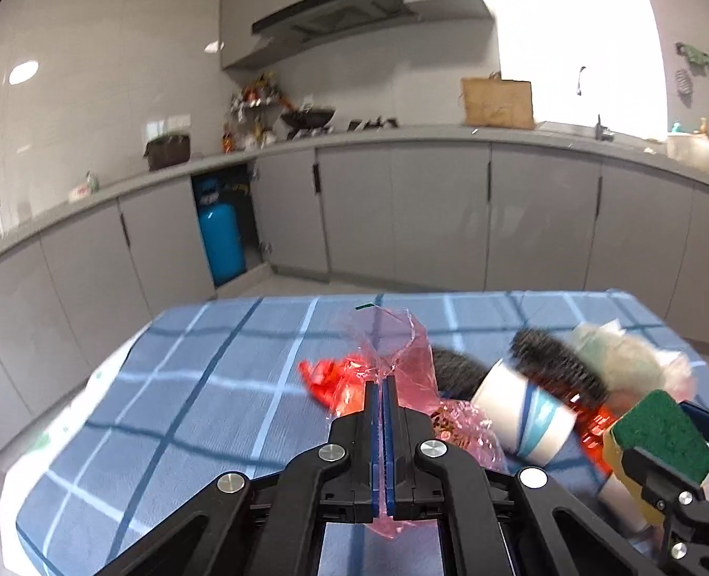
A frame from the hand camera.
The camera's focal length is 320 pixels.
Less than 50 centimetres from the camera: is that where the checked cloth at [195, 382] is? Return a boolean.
True
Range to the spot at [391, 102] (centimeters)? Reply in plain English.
The depth of the spot at [391, 102] is 169 centimetres.
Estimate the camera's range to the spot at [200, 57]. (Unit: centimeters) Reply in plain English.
The distance between the lens and the spot at [200, 57] is 164 centimetres.
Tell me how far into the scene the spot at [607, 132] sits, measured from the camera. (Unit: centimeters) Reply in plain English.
The estimated depth of the spot at [607, 132] from the camera is 107 centimetres.
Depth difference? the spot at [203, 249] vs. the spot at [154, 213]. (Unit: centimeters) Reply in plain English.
The offset in depth of the spot at [203, 249] relative to the spot at [154, 213] is 28 centimetres.
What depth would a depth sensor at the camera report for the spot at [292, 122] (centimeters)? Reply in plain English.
Measured from the camera, the spot at [292, 122] is 164 centimetres away.
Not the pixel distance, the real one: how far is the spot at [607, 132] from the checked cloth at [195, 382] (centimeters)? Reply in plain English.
The distance from the spot at [607, 132] to the checked cloth at [195, 382] is 181 centimetres.
